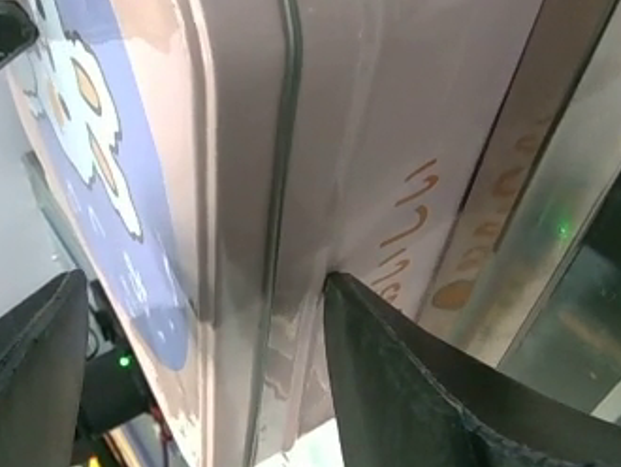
How far is pixel (98,181) from where the picture was taken?
(1) 190 mm (2) 559 mm (3) 326 mm
=> (1)
dist pixel (364,191) to pixel (608,289)?
(1) 51 mm (2) 90 mm
=> (1)
How far away does pixel (200,208) sit from the point where this was shot?
(1) 16 mm (2) 59 mm (3) 116 mm (4) 31 mm
=> (3)
Pixel (111,140) nearer to the lens than pixel (46,449)?
(1) Yes (2) No
=> (2)
